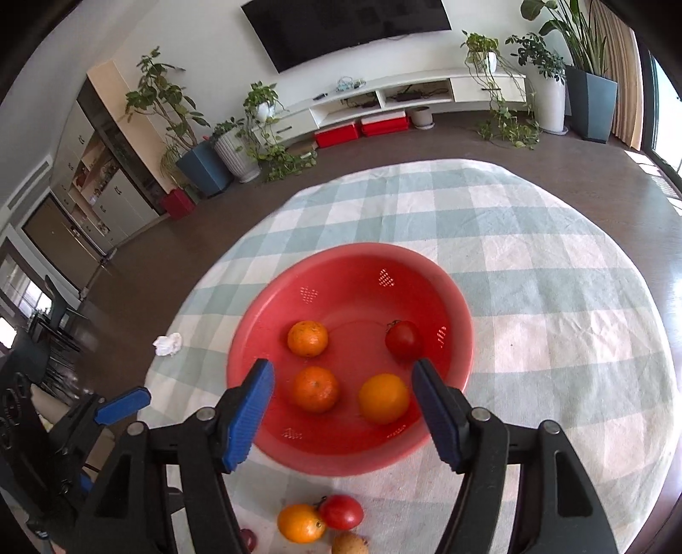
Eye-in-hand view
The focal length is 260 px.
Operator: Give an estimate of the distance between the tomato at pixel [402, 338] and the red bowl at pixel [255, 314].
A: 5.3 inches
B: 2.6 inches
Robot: A
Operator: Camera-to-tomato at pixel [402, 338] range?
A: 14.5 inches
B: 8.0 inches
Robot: B
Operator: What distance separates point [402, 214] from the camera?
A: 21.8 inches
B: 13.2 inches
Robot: B
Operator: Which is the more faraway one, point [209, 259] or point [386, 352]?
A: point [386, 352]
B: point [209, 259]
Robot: B
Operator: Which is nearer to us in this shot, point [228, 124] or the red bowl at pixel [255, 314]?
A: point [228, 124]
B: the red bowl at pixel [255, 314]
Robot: B
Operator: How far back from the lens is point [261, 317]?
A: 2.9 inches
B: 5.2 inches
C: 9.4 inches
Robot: C
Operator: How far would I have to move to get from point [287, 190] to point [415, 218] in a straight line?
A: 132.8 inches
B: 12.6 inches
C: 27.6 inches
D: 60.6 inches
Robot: D
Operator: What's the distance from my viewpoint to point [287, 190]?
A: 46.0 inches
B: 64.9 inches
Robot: B
